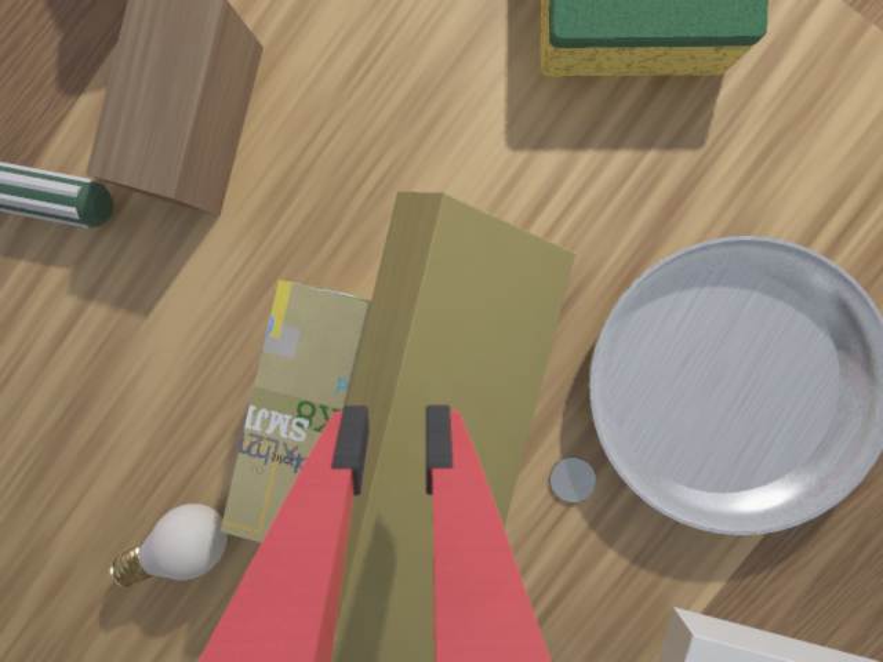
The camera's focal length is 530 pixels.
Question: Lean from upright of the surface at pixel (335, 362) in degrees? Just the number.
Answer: 90

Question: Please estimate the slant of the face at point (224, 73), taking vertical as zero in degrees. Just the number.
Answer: 0

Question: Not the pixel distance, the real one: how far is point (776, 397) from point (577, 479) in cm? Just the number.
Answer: 8.5

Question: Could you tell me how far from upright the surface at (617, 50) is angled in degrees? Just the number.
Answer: 0

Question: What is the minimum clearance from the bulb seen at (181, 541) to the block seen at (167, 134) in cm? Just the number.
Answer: 11.9

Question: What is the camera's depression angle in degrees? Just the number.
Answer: 87

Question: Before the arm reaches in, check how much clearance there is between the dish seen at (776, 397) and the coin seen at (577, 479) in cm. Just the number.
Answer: 1.2

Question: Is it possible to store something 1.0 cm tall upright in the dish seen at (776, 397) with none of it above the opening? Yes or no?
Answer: yes

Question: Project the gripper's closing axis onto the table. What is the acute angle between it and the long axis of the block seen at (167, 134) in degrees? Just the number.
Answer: 74

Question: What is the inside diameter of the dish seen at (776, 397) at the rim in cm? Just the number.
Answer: 11.0

